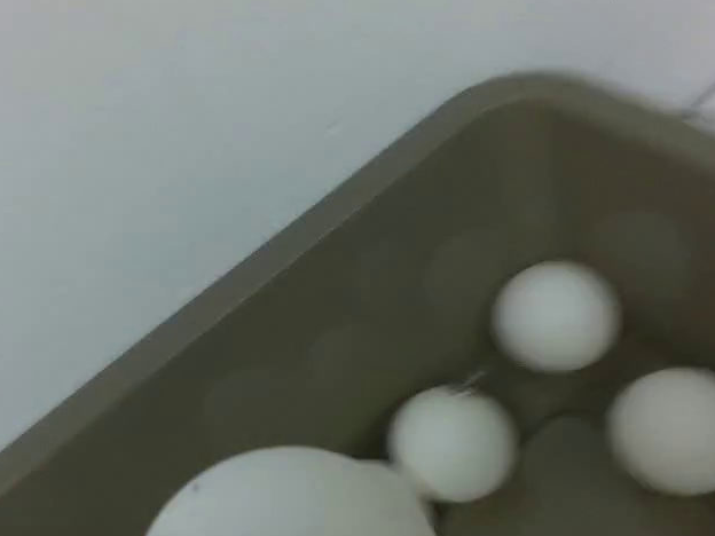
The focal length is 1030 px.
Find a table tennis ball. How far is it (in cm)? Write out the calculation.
Position in the image: (684, 425)
Edges: (684, 368), (684, 495)
Size in pixels = 495 - 368 = 127 px
Physical size ≈ 3.8 cm
Distance from the camera = focal length · physical size / size in pixels = 1030 · 3.8 / 127 = 30.8 cm
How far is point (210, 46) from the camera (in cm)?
28.4
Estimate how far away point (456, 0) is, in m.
0.331
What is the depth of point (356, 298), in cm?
33.8
